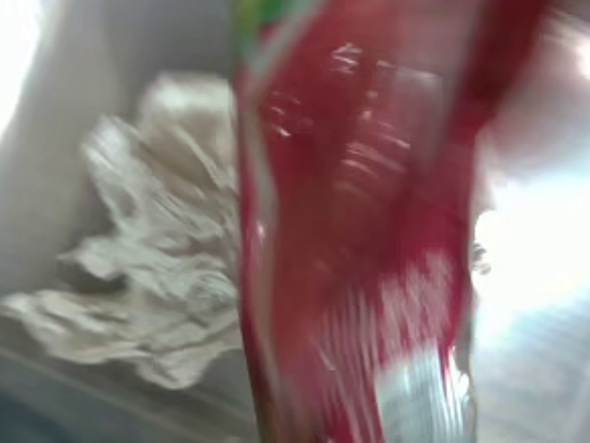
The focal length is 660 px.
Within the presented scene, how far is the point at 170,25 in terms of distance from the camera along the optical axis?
0.215m

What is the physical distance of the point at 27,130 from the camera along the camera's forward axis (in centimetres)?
22.2

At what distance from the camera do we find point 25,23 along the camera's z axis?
0.717 feet

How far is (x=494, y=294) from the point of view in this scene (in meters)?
0.218

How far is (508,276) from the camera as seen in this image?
0.710 ft

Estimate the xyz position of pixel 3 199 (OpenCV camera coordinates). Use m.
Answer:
(-0.101, -0.008, 0.225)

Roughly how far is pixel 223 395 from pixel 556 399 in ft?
0.373

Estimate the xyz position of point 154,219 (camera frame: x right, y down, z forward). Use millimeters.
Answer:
(-48, -1, 222)

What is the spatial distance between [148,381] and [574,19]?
0.184 meters

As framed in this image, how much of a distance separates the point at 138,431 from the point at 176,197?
0.281 feet

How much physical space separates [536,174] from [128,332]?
147 mm

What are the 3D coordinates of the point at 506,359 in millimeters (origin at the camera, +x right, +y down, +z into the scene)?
(71, 46, 219)

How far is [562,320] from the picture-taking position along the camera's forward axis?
0.217 meters

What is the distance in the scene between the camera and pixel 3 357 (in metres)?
0.232

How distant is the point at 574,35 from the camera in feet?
0.679

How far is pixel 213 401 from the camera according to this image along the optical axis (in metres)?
0.228

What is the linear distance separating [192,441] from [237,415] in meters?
0.019

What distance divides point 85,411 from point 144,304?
4.6 cm
